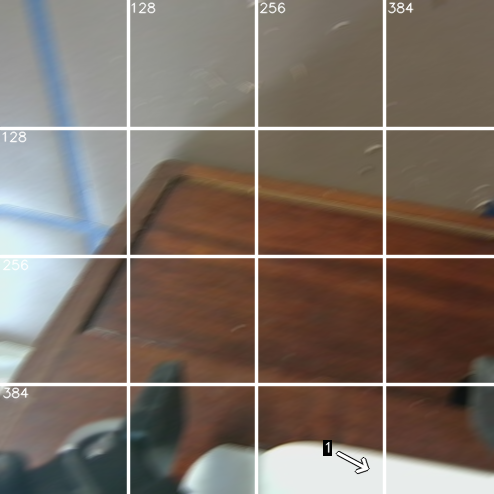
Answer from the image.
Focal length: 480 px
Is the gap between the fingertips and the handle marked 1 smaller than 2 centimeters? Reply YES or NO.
NO
